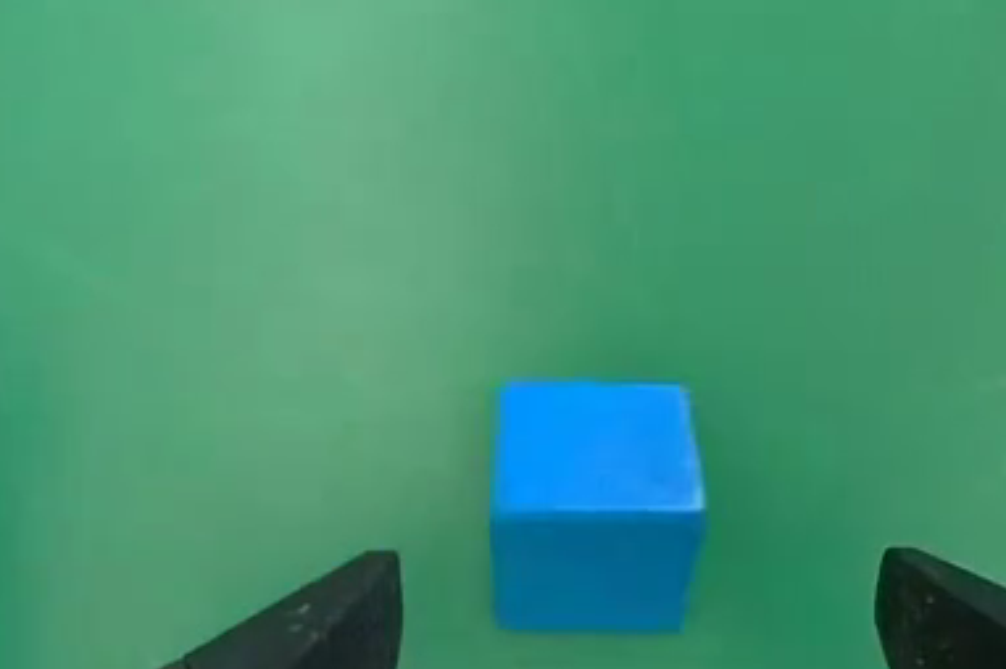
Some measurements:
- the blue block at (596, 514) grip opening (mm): 29
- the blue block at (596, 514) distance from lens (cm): 11.7
